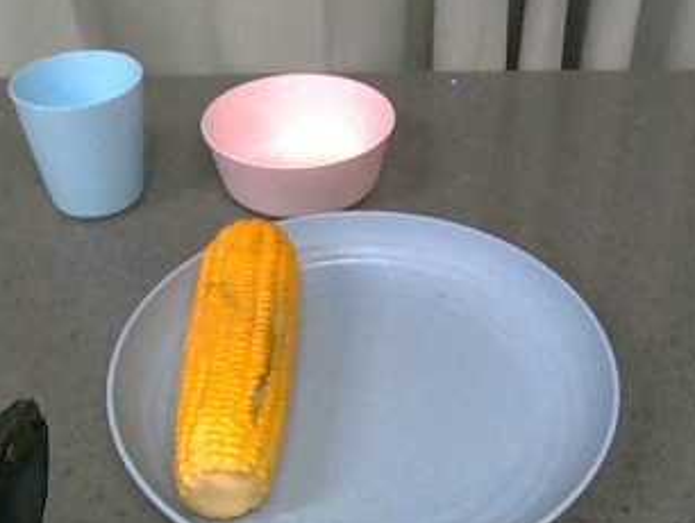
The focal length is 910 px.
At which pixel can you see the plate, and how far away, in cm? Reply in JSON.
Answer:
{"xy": [457, 389], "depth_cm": 42.1}

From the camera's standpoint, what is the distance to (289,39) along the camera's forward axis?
692mm

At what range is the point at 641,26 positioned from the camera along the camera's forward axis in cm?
70.5

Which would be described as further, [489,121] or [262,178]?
[489,121]

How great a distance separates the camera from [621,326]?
18.27 inches

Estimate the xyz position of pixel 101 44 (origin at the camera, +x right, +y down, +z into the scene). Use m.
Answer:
(-0.194, -0.171, 0.703)

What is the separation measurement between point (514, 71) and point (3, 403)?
46.3 centimetres

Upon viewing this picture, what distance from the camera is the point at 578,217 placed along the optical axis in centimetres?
54.4

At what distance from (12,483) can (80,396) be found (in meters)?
0.351

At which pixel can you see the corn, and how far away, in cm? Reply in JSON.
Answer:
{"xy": [241, 364], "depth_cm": 37.5}

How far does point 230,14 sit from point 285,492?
427 millimetres

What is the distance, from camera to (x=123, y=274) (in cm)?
50.3

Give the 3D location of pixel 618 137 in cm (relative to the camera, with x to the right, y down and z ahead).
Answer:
(18.8, -8.6, 62.3)

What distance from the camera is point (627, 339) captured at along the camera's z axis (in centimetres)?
45.6

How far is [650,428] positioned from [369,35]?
40.9 cm

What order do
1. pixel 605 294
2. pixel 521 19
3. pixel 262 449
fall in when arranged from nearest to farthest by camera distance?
pixel 262 449
pixel 605 294
pixel 521 19

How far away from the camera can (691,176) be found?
1.904ft

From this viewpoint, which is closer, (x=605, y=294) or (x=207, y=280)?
(x=207, y=280)

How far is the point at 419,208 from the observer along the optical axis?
0.552 m
